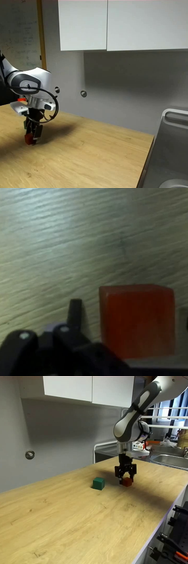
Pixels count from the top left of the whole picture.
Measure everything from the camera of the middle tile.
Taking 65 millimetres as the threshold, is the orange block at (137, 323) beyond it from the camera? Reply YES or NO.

YES.

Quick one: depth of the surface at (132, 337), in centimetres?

Roughly 14.8 centimetres from the viewpoint.

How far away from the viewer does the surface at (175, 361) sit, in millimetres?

It's roughly 179 millimetres from the lens.

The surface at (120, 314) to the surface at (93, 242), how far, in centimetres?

Around 5.4 centimetres.

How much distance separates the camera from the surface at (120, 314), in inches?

It's 5.8 inches away.

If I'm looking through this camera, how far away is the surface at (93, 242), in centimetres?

That's 16.9 centimetres.

